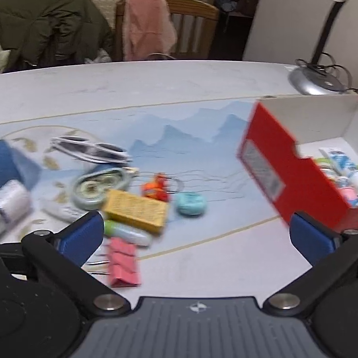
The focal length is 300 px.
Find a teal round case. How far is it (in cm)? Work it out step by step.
Location: (191, 204)
Opposite edges: (189, 192), (189, 218)
Size in pixels = 218 − 192 = 26 px
Physical size ≈ 3.4 cm
Depth = focal length × physical size / size in pixels = 300 × 3.4 / 26 = 39.2 cm
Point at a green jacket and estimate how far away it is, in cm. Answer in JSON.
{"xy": [49, 27], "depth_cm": 110.2}
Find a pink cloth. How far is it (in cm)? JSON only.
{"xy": [147, 23], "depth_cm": 115.9}
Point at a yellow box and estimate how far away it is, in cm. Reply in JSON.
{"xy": [137, 210], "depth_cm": 34.0}
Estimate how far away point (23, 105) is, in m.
0.494
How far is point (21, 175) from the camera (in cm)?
37.7
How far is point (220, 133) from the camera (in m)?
0.539
